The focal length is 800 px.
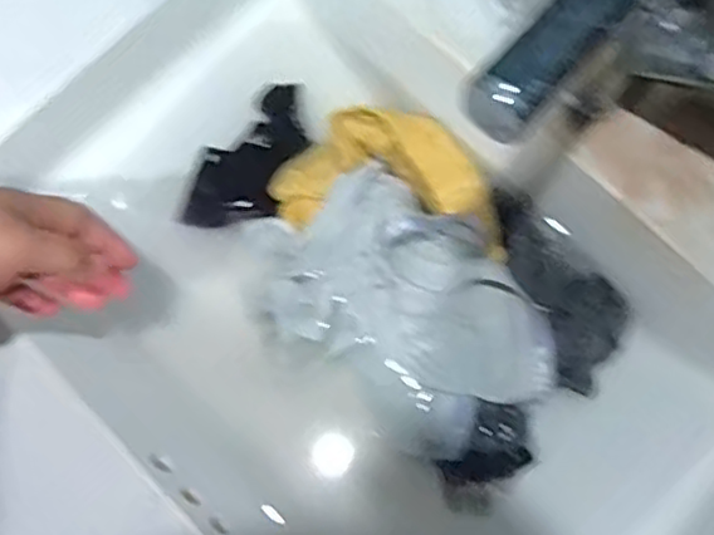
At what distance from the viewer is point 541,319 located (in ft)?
1.789

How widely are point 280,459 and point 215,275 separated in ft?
0.478

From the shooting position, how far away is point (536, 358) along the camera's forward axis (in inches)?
21.37

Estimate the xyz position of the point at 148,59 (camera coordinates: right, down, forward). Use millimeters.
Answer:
(-156, -156, 599)

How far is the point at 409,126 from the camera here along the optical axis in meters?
0.612

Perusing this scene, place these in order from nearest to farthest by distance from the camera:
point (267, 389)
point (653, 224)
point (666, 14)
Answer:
point (666, 14) < point (653, 224) < point (267, 389)

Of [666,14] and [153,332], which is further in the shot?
[153,332]

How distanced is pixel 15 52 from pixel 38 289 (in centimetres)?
20.0

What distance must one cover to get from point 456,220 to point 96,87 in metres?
0.279

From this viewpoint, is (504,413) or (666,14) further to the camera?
(504,413)

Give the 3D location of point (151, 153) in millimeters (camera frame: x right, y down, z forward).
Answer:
(-166, -92, 646)

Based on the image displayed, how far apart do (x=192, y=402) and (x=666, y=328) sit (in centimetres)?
35.1

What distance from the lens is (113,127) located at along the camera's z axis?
24.14 inches

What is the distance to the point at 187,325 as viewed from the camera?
1.986ft

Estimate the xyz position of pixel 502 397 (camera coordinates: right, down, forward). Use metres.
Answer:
(0.100, 0.090, 0.553)

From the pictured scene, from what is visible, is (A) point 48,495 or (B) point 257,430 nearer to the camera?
(A) point 48,495

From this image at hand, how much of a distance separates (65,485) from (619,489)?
372 mm

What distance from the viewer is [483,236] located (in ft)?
1.878

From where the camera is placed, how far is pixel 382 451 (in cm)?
59.0

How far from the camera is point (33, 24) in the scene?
56.7cm

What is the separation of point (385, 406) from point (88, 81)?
317 millimetres

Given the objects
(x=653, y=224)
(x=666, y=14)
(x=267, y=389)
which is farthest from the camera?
(x=267, y=389)

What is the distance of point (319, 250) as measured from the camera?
589 mm
